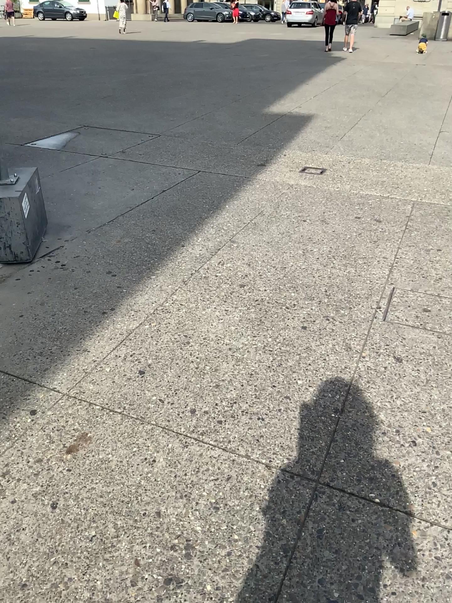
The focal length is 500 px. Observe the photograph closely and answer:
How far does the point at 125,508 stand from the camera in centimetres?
169

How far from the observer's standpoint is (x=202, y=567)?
152cm

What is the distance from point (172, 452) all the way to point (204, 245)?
1896 mm

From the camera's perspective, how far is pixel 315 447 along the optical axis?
194cm

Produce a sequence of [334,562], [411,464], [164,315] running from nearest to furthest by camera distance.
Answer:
[334,562] < [411,464] < [164,315]

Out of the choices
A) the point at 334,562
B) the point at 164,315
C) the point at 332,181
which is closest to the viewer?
the point at 334,562

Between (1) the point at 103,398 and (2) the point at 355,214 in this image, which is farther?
(2) the point at 355,214

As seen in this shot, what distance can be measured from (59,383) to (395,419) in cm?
146

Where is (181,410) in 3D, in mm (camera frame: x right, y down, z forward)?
(-185, 485, 2113)

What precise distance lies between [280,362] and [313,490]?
0.73 m

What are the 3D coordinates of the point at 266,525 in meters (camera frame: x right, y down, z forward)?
(0.13, 0.75, 1.64)

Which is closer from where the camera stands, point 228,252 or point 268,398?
point 268,398

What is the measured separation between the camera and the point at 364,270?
3.22m

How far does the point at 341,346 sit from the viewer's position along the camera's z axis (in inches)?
98.8

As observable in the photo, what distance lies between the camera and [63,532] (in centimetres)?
162

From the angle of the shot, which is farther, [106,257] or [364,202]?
[364,202]

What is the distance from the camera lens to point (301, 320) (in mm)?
2711

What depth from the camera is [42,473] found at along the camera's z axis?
5.96 feet

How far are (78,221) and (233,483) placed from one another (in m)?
2.73

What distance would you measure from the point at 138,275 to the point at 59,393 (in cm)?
112

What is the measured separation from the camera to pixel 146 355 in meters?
2.43

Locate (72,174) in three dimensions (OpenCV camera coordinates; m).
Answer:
(-1.51, -1.20, 4.98)

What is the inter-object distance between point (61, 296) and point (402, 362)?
1.90 meters
